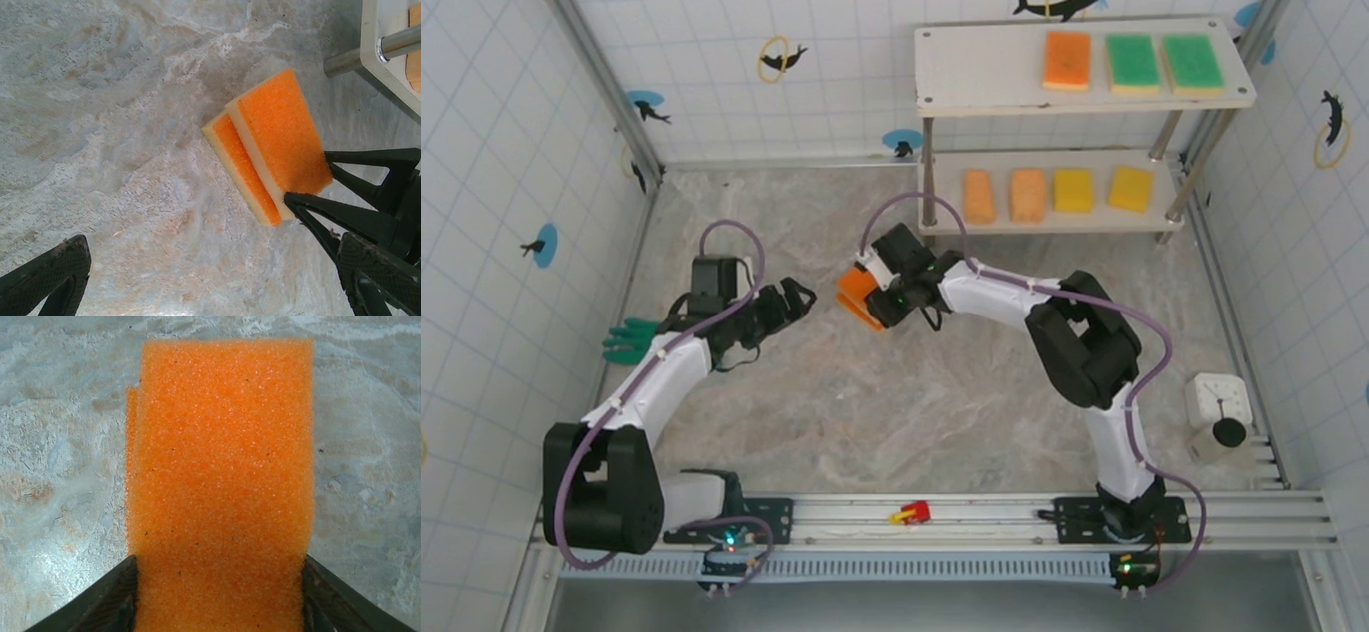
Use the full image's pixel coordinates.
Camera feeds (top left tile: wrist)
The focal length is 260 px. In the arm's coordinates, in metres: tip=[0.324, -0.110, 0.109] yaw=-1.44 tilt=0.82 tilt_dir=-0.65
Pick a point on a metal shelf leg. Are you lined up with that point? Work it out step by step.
Metal shelf leg: at (348, 59)
Going straight down, the gripper lands at: (123, 215)
Offset right in the image ≈ 0.256 m
Offset up in the image ≈ 0.165 m
Image right, in the arm's axes = (cos(yaw), sin(yaw)) = (cos(-1.44), sin(-1.44)) = (0.130, -0.991)
Image up, in the arm's axes = (-sin(yaw), cos(yaw)) = (0.991, 0.130)
Move = offset right × image right + offset up × image up = 0.256 × (0.130, -0.991) + 0.165 × (0.991, 0.130) = (0.197, -0.232) m
Goal = tip + move = (0.324, -0.110) + (0.197, -0.232) = (0.521, -0.342) m
Distance to move = √(0.197² + (-0.232)²) = 0.304 m
Lined up (within 0.02 m)? 0.304 ≥ 0.02, so no
